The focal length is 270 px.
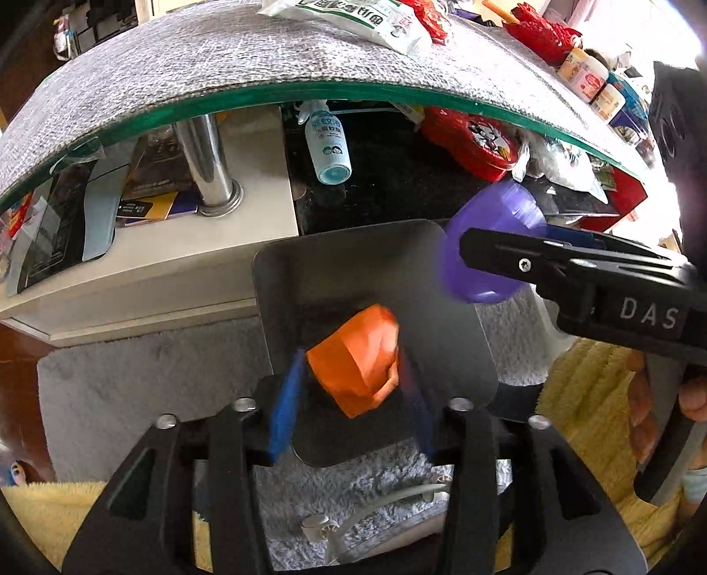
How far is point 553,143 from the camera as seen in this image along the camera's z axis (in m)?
0.32

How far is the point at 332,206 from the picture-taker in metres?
0.28

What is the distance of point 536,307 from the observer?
0.54 meters

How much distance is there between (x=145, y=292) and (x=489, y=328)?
1.925 feet

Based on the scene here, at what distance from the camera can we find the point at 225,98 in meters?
0.09

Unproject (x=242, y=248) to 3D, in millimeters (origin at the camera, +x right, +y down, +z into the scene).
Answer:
(-106, -34, 241)

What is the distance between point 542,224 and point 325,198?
8.50 inches

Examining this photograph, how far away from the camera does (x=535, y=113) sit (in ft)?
0.45

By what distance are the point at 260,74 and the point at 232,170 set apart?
0.654 feet

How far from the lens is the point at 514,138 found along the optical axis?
34.5 centimetres

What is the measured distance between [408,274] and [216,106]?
0.20 meters

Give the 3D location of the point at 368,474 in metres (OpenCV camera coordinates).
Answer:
(0.023, 0.309, 0.366)

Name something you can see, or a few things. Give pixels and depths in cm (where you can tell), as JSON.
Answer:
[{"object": "grey shag rug", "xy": [111, 389]}, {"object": "chrome leg", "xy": [208, 164], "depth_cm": 19.3}]

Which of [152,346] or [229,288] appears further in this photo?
[152,346]

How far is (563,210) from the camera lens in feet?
1.38

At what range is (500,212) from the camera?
11.6cm

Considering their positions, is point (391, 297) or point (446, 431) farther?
point (391, 297)

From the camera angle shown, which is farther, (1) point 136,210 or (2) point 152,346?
(2) point 152,346
